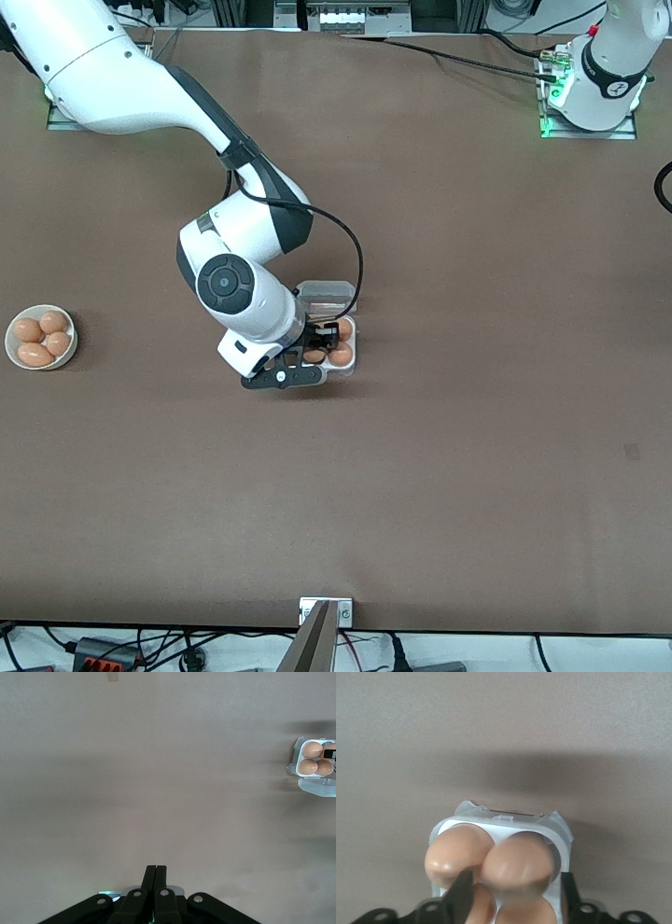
From the hand's current position, the box @ (500, 819) is to the left.
The camera is separated from the box @ (500, 819) by one hundred eighty-four millimetres.
The up/down move of the end effector in its own frame that lines it up with the box @ (500, 819) is thirty-eight millimetres up.
